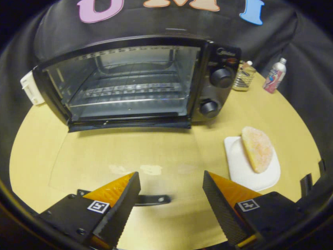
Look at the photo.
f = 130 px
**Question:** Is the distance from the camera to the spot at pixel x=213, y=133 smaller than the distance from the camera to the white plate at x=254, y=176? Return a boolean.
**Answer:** false

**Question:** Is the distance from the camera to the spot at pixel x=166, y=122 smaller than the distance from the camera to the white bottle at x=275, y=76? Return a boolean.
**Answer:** true

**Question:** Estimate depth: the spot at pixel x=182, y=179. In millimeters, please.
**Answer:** 209 millimeters

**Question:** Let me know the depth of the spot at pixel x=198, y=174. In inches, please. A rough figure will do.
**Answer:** 8 inches

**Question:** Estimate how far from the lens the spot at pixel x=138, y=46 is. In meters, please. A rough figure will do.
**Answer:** 0.13 meters

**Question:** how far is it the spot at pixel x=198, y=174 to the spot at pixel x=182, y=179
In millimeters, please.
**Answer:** 31 millimeters

